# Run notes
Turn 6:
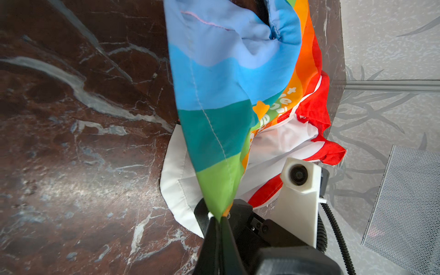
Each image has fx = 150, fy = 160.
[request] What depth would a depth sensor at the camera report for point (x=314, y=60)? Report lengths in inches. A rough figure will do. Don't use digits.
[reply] twelve inches
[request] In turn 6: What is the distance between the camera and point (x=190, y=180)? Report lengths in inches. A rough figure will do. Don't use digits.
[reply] eight inches
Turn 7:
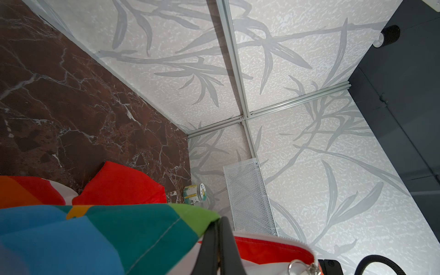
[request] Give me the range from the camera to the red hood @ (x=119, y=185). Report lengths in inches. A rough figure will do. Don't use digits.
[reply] fourteen inches
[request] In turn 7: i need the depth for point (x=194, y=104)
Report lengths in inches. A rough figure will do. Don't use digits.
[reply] thirty inches
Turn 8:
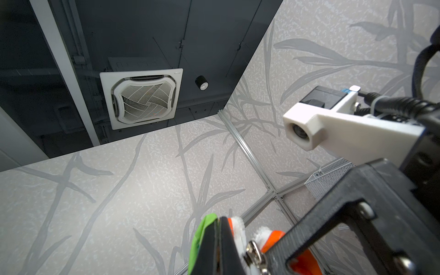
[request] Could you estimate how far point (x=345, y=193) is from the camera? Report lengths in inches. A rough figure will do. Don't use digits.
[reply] three inches
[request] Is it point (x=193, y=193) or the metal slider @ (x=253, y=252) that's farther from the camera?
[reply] point (x=193, y=193)
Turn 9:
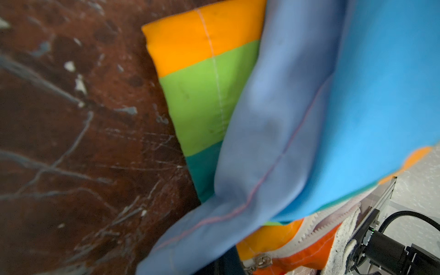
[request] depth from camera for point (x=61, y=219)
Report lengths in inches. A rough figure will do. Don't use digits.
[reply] two inches
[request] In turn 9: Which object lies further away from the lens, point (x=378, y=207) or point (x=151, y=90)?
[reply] point (x=378, y=207)
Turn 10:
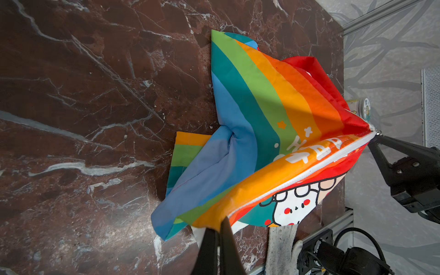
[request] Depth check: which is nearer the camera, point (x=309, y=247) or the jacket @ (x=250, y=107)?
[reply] the jacket @ (x=250, y=107)
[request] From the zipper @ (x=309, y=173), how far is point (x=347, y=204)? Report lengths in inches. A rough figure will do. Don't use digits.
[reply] twenty-nine inches
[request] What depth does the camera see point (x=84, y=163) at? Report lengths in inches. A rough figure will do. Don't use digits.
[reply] eight inches
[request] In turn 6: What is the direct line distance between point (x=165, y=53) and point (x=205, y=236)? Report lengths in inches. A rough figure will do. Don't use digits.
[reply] six inches
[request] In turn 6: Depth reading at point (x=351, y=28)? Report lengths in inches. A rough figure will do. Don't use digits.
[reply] twenty inches
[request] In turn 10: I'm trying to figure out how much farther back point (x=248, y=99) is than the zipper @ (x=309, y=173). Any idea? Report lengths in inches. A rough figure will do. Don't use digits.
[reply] four inches
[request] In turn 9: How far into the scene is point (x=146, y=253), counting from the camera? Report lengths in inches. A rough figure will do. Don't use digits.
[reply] three inches
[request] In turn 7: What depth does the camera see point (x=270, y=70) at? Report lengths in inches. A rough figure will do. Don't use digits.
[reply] twenty-six inches
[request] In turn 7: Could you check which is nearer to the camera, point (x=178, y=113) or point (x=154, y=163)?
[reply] point (x=154, y=163)
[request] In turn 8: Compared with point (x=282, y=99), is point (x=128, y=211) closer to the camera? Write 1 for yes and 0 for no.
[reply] 1
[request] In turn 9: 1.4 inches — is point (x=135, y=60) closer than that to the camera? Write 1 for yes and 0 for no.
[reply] 0
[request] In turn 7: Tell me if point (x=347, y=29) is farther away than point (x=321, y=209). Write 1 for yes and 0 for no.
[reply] 0
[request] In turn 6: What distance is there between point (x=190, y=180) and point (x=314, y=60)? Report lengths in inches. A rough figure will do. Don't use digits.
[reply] twelve inches
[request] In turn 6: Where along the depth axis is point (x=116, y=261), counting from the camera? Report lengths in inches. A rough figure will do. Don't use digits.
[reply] six inches
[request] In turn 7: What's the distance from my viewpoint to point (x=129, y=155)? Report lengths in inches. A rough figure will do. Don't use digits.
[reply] nineteen inches
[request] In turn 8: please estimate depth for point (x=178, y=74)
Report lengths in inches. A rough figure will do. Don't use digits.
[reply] eighty-five inches
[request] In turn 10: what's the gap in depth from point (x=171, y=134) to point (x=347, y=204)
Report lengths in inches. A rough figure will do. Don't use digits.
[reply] seventeen inches
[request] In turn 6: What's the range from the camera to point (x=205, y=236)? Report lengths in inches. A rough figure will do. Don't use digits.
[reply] three inches
